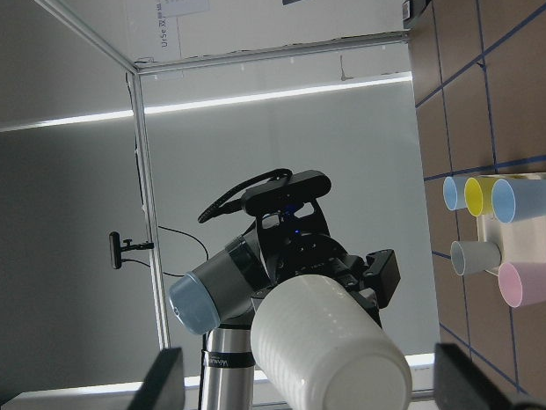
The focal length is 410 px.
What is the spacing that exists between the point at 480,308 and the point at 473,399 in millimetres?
1032

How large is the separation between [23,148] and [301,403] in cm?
283.8

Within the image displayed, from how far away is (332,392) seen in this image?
224mm

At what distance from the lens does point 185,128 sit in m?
2.25

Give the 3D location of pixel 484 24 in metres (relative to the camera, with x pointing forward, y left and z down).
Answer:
(0.839, -0.437, -0.373)

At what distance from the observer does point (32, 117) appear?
254.5 cm

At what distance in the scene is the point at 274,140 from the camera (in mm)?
2232

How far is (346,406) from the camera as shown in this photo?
226 millimetres

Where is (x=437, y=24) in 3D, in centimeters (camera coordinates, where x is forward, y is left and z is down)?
(107.7, -43.4, -47.8)

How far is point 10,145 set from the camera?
8.379 ft

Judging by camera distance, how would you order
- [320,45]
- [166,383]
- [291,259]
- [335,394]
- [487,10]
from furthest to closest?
1. [320,45]
2. [487,10]
3. [291,259]
4. [335,394]
5. [166,383]

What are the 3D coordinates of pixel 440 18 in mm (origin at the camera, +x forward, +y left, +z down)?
(1055, -434, -481)

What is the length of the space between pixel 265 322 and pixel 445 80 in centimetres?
100.3

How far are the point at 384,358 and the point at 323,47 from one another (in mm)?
1345

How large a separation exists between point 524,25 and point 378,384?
73.7 centimetres

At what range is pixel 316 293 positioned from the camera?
28.0 centimetres

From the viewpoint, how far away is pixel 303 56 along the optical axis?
145.5 centimetres

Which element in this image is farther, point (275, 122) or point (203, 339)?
point (275, 122)

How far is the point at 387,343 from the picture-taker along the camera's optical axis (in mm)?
233

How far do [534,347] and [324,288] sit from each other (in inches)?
28.72

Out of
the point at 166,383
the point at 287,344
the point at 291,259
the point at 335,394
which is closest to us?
the point at 166,383

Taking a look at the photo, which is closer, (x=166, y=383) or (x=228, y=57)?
(x=166, y=383)

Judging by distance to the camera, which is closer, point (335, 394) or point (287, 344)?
point (335, 394)
